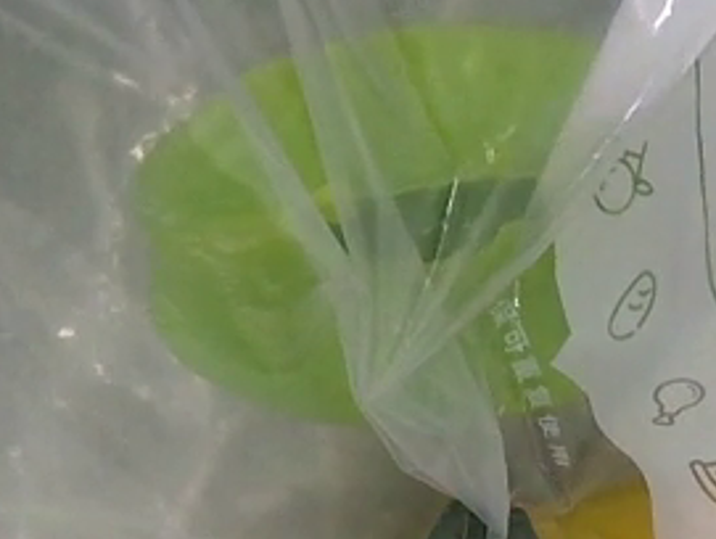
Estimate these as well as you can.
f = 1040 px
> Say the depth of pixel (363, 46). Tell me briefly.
It's roughly 17.4 cm from the lens.
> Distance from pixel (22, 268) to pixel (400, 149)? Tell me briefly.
About 6.3 cm apart.
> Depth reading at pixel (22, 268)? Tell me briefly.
17.5 cm from the camera.
